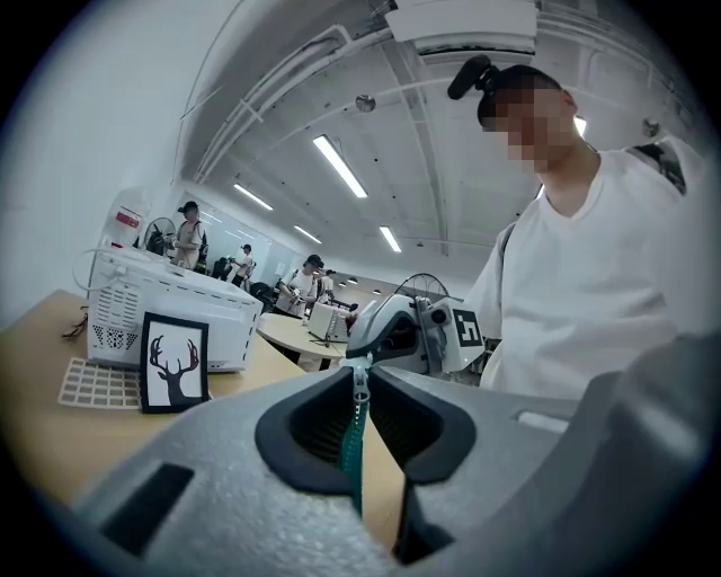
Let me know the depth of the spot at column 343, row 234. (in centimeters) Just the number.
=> 628.2
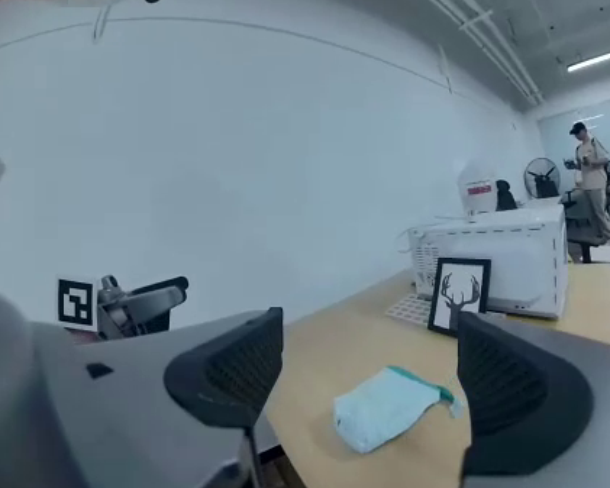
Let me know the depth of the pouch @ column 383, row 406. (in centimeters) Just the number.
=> 33.3
